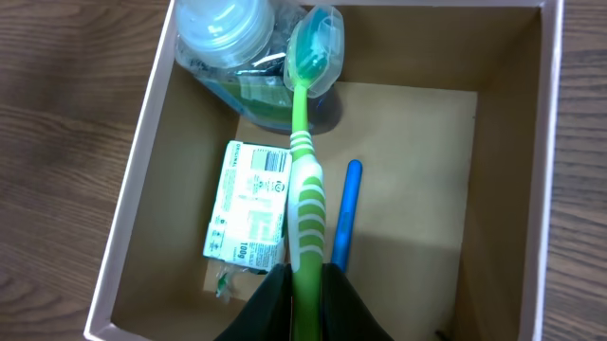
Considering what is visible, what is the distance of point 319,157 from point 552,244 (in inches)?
6.43

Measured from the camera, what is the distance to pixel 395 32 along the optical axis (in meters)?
0.170

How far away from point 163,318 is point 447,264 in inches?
7.15

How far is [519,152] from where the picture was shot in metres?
0.134

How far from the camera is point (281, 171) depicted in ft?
0.703

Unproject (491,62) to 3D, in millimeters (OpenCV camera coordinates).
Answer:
(113, -63, 180)

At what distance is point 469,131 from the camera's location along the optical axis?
21.7 cm

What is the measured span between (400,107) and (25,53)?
15.82 inches

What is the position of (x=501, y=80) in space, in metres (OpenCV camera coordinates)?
(0.115, -0.051, 0.174)

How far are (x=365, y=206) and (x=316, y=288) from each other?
0.477 feet

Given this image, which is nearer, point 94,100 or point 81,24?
point 94,100

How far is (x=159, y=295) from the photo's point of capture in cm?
18.8

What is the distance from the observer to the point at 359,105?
0.238 m

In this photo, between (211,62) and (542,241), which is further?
(211,62)

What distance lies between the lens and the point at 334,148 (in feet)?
0.778

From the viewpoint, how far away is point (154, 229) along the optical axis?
17.5 cm

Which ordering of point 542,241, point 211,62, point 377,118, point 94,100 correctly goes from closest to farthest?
point 542,241 → point 211,62 → point 377,118 → point 94,100
